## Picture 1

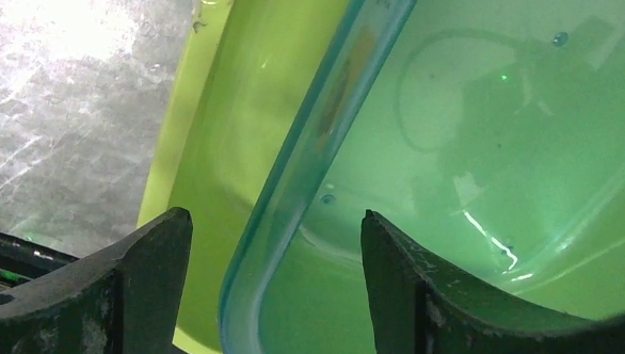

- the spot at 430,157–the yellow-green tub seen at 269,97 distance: 9.7 cm
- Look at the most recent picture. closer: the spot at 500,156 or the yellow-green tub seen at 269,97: the yellow-green tub seen at 269,97
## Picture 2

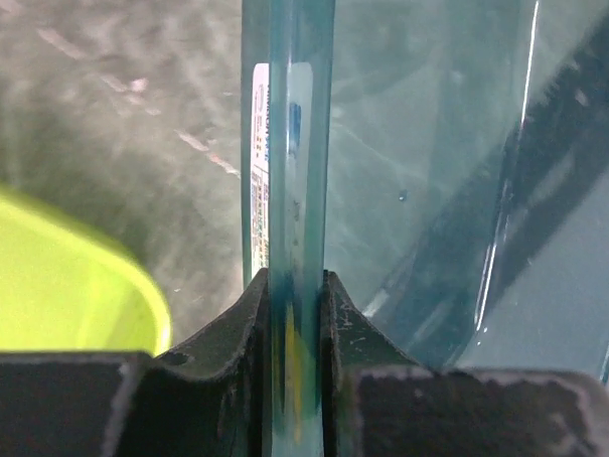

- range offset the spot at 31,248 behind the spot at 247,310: 21.1 cm
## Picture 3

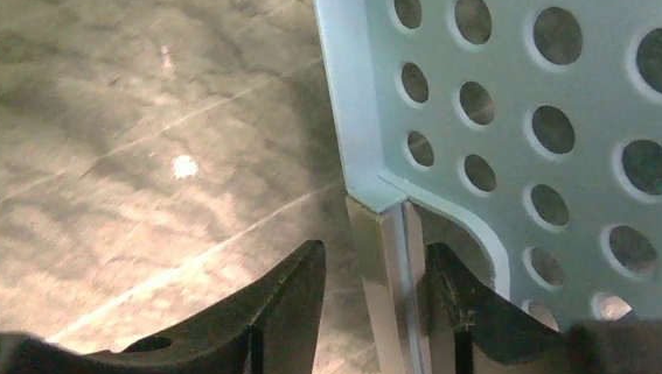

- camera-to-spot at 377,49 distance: 12.2 cm
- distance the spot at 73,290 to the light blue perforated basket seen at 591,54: 14.3 cm
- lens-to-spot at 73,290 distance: 15.0 cm
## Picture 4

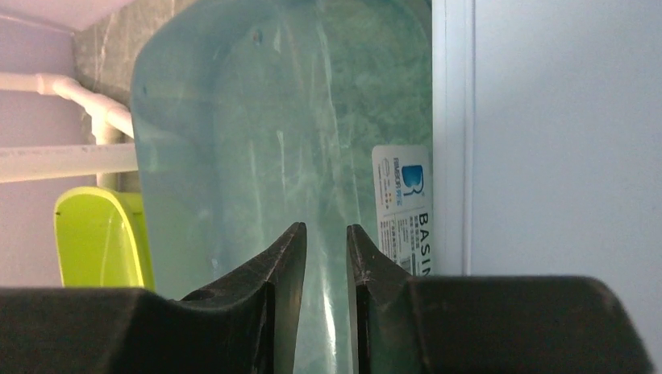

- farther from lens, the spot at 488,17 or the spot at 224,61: the spot at 224,61
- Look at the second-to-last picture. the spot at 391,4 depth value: 11.2 cm
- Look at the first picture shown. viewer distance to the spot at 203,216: 20.6 cm
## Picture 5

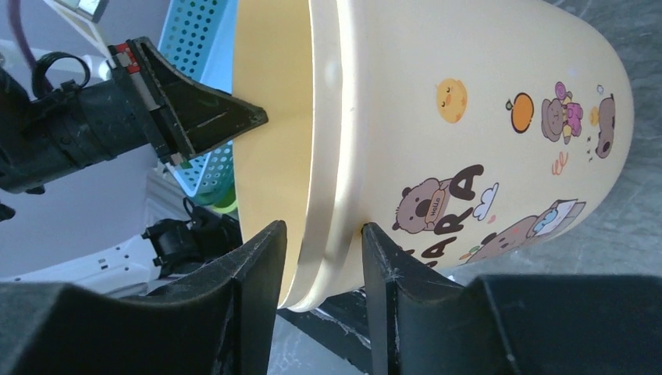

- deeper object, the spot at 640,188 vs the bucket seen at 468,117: the spot at 640,188
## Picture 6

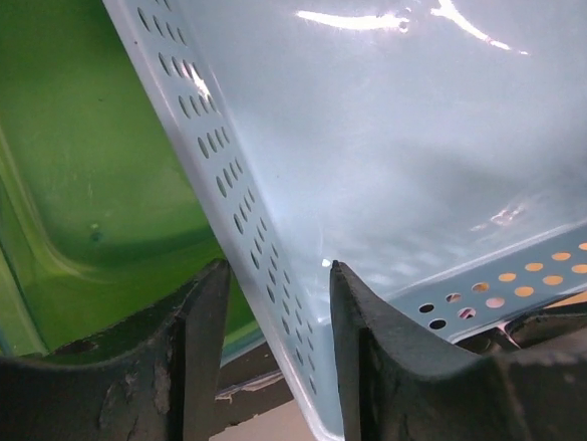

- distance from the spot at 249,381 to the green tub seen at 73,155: 29.0 cm
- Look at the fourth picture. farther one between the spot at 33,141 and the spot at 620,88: the spot at 33,141
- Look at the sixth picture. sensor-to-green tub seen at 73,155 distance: 24.6 cm
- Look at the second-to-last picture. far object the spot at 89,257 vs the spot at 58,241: the spot at 58,241
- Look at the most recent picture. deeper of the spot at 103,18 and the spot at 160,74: the spot at 103,18
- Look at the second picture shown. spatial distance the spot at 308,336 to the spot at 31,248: 27.0 cm
